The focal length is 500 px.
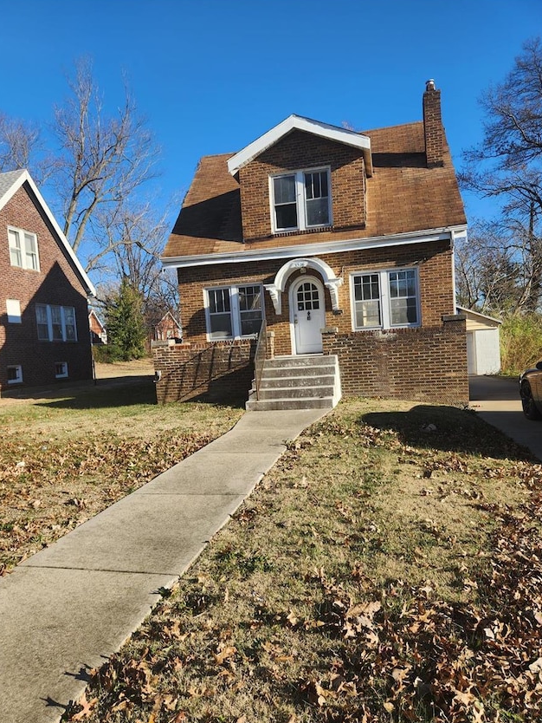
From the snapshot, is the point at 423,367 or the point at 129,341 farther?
the point at 129,341

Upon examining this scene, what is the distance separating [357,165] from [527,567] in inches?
476

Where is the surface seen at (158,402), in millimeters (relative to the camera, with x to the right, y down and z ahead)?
(-2976, 1084, 13155)

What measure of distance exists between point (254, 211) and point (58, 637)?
12.8 meters

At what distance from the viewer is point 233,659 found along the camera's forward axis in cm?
274

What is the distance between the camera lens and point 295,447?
290 inches

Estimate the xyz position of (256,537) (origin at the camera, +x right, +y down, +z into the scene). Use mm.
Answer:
(-123, 1520, 4318)

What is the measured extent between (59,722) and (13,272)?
20635 mm

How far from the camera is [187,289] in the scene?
574 inches

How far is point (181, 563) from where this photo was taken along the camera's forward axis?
385cm

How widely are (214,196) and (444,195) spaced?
296 inches

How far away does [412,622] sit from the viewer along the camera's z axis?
9.82ft

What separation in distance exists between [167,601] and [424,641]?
1.64 m

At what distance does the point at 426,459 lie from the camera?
6616 mm

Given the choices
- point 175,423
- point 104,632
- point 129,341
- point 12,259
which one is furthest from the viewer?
point 129,341

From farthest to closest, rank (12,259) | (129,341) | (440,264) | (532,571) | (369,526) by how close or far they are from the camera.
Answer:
(129,341), (12,259), (440,264), (369,526), (532,571)

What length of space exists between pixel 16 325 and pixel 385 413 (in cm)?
1632

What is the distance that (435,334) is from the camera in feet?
38.6

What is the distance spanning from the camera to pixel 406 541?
4130 millimetres

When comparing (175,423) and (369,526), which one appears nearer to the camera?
(369,526)

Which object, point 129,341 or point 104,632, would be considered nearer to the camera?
point 104,632

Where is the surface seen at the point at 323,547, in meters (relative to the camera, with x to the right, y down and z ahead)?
(0.43, 1.52, 4.09)

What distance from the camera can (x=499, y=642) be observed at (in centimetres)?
279
